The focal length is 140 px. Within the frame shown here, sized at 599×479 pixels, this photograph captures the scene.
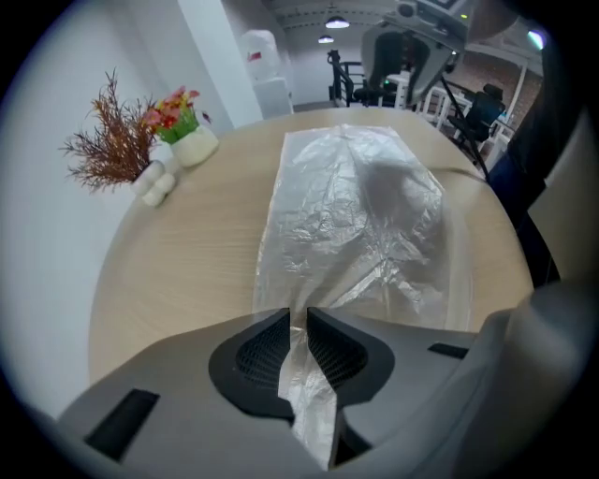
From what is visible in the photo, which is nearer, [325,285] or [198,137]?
[325,285]

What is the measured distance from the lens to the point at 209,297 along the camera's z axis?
0.12 meters

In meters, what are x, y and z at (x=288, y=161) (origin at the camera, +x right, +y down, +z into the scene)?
(-0.014, -0.119, 0.206)

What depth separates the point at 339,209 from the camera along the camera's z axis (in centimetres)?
14.5

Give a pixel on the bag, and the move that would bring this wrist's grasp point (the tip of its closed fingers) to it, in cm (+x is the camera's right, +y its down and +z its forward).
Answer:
(360, 216), offset (5.6, -7.5, 2.6)

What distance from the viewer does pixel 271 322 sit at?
87 mm

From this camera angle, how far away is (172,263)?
158 millimetres

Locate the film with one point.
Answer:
(304,384)

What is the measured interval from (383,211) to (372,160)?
0.309 feet

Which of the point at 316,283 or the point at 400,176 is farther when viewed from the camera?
the point at 400,176

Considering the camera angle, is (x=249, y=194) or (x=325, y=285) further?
(x=249, y=194)

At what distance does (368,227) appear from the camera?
12.8cm

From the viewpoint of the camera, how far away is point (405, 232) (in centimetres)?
11.8

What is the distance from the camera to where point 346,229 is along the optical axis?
0.13m

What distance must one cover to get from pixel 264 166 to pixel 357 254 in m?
0.19

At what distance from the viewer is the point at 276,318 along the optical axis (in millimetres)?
94

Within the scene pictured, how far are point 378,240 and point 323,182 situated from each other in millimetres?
96

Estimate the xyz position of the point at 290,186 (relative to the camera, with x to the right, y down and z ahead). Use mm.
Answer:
(-9, -66, 176)

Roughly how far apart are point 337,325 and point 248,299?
0.08m
